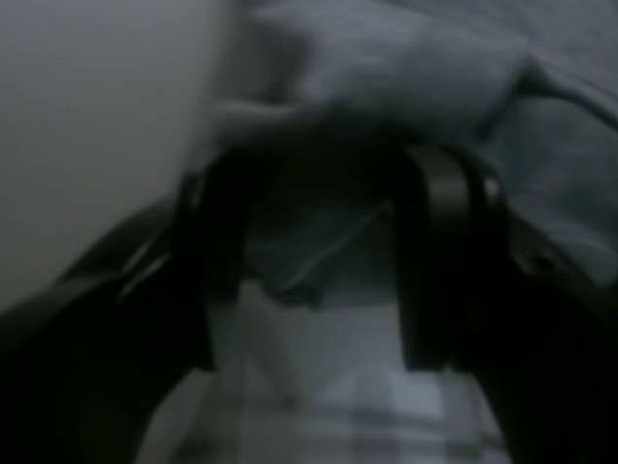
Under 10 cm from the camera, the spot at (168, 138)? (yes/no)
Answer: No.
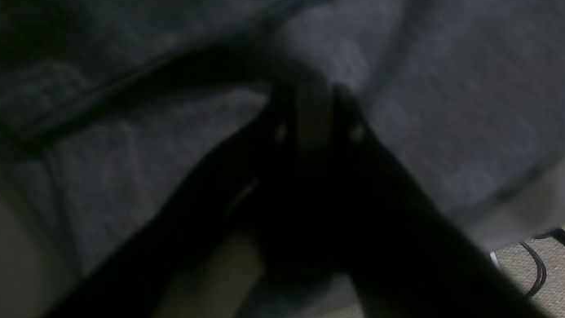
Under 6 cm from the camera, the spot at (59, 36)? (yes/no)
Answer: No.
